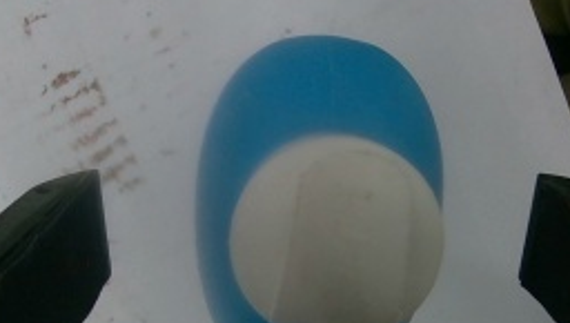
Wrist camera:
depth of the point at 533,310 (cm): 29
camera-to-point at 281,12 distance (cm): 27
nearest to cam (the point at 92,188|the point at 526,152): point at 92,188
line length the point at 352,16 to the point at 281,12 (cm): 4
